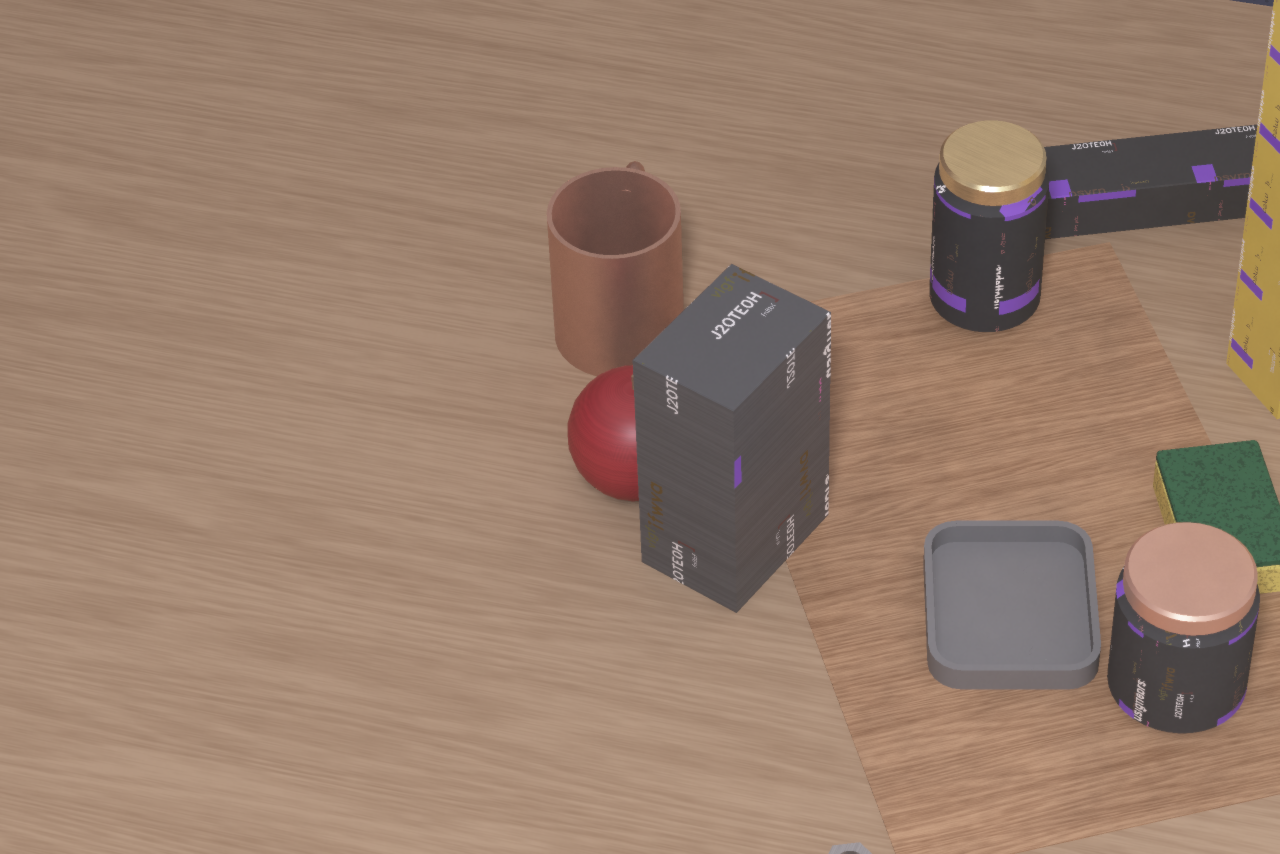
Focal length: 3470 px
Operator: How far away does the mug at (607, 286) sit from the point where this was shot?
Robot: 203 centimetres
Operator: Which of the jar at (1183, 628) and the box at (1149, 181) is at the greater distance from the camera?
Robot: the box
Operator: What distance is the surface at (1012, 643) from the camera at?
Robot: 193 centimetres
